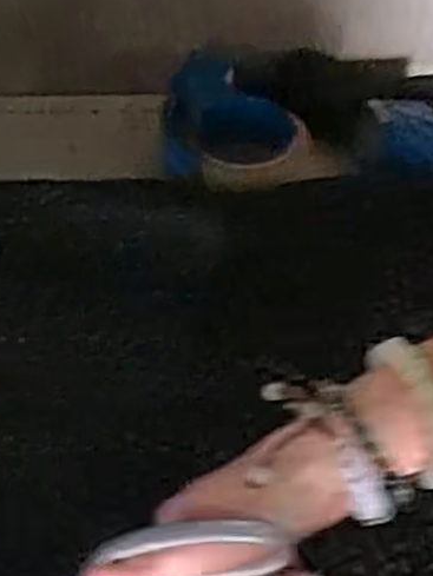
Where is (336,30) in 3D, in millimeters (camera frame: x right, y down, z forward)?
(107, -234, 823)

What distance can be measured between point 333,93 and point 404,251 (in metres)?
0.232

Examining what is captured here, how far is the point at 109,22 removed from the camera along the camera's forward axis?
794 millimetres

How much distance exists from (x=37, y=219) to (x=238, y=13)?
278mm

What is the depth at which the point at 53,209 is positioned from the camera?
68.4cm

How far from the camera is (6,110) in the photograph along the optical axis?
0.827 meters

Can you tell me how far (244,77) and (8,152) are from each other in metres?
0.232

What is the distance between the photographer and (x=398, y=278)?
26.66 inches

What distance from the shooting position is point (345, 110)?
859mm

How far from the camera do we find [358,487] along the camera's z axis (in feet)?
1.167

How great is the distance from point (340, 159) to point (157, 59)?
228 mm

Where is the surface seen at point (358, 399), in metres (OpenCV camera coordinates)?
(0.056, 0.045, 0.366)

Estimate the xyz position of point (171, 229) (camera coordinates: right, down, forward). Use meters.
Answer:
(-0.035, -0.045, 0.679)

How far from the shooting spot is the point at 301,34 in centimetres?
82.4

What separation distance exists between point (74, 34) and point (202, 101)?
157mm

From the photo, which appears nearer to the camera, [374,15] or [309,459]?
[309,459]

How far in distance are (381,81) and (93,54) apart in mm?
270

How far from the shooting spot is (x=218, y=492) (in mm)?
365

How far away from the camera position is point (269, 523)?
35.1cm
